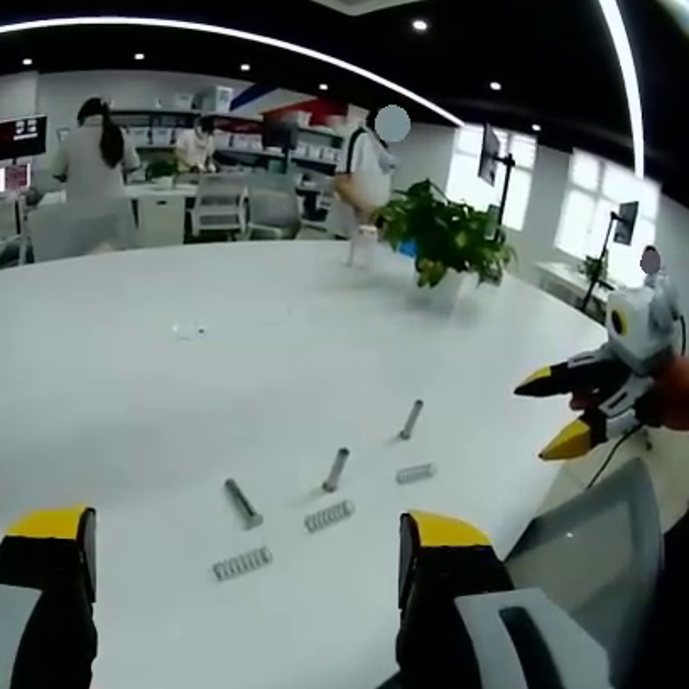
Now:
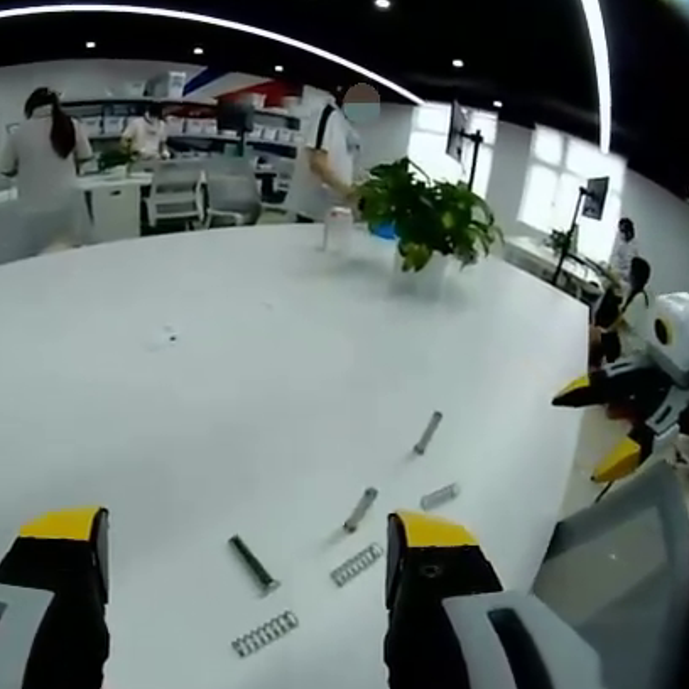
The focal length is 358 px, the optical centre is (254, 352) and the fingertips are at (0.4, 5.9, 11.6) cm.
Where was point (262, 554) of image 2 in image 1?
[251, 495]
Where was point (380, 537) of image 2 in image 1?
[355, 499]
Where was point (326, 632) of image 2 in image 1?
[296, 569]
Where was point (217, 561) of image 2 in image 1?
[211, 498]
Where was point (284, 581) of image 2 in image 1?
[265, 519]
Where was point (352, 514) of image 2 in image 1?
[329, 474]
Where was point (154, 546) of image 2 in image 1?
[160, 486]
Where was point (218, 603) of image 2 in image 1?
[205, 533]
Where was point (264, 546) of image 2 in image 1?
[252, 489]
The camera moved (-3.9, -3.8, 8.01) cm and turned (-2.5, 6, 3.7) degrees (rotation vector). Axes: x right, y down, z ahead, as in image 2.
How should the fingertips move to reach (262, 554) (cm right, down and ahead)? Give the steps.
Same point in image 1: (251, 495)
Lens distortion: too large to triangulate
Estimated depth ≈ 27.5 cm
Right of the camera ≈ 0.7 cm
Down from the camera ≈ 17.6 cm
Offset = (right, down, depth) − fingertips = (0.7, 17.6, 27.5) − (0.4, 5.9, 11.6) = (0.3, 11.7, 15.9) cm
Would closing now pinch that exact spot? no
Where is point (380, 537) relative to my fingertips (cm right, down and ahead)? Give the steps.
Same point in image 1: (355, 499)
Lens distortion: too large to triangulate
Estimated depth ≈ 29.3 cm
Right of the camera ≈ 12.1 cm
Down from the camera ≈ 17.7 cm
Offset = (right, down, depth) − fingertips = (12.1, 17.7, 29.3) − (0.4, 5.9, 11.6) = (11.7, 11.8, 17.7) cm
Would closing now pinch that exact spot? no
